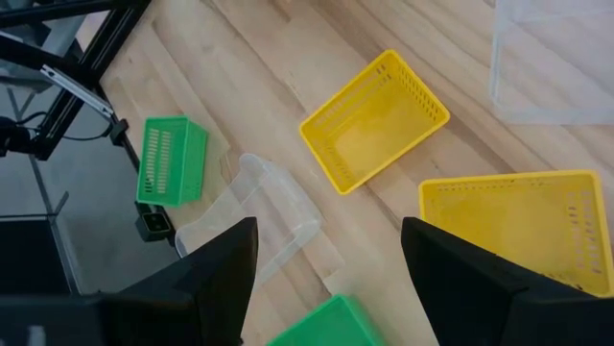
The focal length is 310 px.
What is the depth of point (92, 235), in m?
2.125
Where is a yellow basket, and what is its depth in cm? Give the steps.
Location: (385, 113)
Endpoints: (342, 90), (397, 157)
Size in pixels = √((397 − 342)² + (157 − 90)²) = 87 px
Physical size ≈ 11.4 cm
Depth = focal length × physical size / size in pixels = 310 × 11.4 / 87 = 40.6 cm
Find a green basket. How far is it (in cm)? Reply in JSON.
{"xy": [171, 169], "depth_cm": 59.7}
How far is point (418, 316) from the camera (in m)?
0.380
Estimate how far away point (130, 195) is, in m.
1.969
